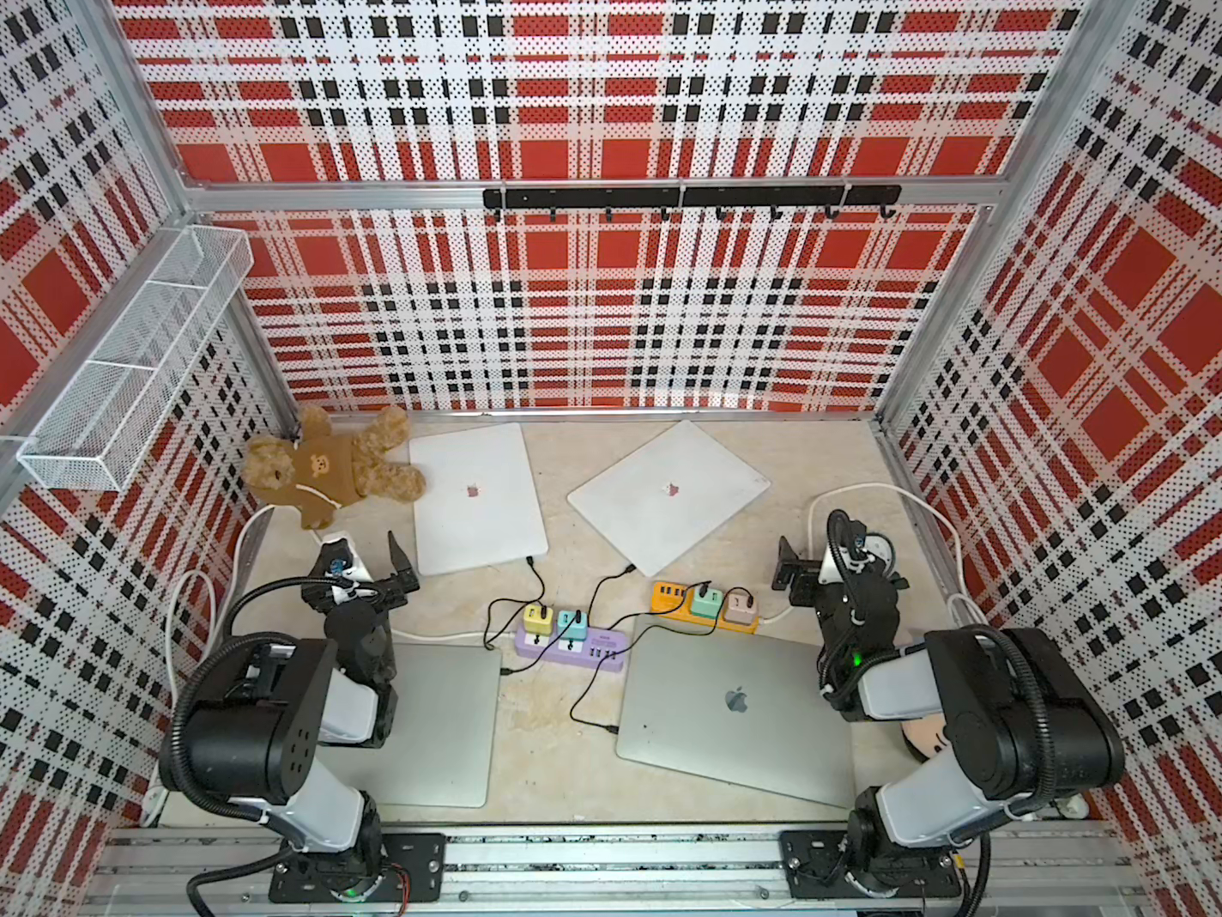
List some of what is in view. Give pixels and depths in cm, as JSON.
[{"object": "black hook rail", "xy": [609, 199], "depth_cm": 89.7}, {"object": "brown teddy bear", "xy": [318, 470], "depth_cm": 104.7}, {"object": "white wire mesh basket", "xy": [95, 434], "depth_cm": 69.5}]
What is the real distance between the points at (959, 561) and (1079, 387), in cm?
32.9
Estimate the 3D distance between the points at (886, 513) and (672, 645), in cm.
47.2
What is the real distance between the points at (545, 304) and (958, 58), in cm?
65.1
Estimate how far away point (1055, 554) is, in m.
0.861
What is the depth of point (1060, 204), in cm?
84.5
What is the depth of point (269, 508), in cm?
109.3
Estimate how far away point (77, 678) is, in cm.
73.1
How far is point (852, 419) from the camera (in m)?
1.270
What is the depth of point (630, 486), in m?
1.127
